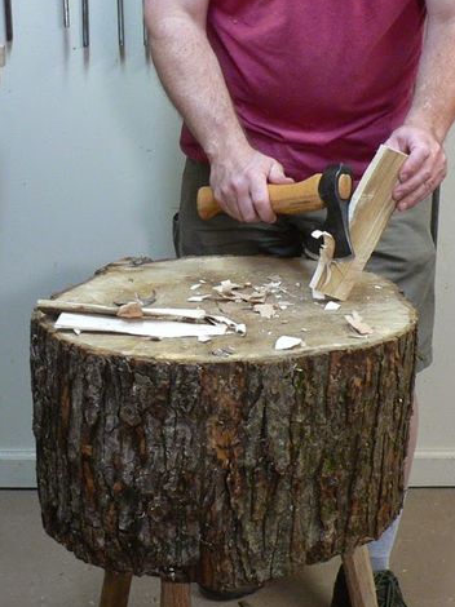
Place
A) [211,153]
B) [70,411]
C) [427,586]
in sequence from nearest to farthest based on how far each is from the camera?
[70,411]
[211,153]
[427,586]

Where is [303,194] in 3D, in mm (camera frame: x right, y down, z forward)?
(104, -151, 1777)

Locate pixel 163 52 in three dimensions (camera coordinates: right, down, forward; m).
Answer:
(-0.10, -0.40, 2.05)

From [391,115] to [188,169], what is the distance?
376mm

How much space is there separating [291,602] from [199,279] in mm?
830

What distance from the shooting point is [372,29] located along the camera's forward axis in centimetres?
204

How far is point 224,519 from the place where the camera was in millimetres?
1650

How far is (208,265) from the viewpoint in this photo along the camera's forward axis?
193 cm

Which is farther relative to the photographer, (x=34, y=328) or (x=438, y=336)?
(x=438, y=336)

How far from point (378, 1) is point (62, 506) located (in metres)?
0.93

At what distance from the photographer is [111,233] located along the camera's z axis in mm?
2669

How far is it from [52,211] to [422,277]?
84cm

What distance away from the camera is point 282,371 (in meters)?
1.58

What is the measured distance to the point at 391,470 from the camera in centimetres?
177

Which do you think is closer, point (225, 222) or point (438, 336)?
point (225, 222)

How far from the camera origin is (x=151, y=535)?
65.6 inches

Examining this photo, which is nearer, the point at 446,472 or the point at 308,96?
the point at 308,96

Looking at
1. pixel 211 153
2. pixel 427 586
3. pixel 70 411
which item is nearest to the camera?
pixel 70 411

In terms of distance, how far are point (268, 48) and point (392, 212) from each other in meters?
0.36

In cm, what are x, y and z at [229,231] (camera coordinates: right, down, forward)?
(0, -12, 218)

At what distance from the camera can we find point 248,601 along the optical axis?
242 cm

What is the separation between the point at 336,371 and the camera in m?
1.61

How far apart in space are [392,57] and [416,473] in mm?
1106
